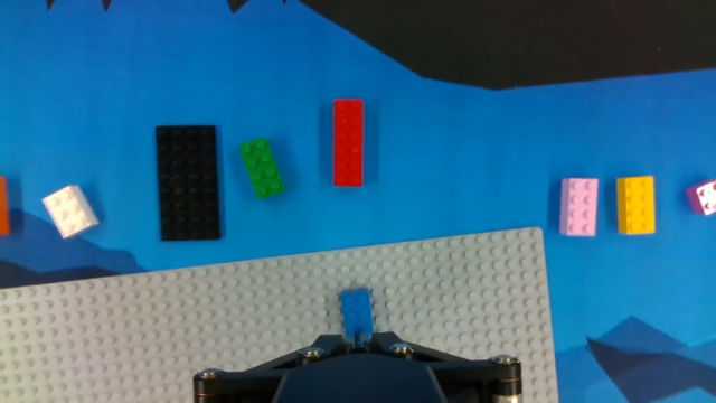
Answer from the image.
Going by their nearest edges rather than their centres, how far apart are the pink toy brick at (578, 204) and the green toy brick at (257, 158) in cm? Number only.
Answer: 16
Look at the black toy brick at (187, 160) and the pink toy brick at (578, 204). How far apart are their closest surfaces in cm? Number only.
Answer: 19
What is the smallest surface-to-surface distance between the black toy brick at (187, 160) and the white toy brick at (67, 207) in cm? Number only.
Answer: 3
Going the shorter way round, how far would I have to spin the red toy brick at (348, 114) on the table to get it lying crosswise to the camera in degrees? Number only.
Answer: 90
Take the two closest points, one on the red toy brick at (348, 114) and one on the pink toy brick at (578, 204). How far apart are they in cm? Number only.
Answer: 11
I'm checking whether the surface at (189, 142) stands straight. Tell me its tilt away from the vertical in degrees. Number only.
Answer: 89
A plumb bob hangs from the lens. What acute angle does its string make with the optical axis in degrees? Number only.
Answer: 3
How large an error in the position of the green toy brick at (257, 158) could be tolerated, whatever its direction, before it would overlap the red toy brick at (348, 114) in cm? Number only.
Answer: 3
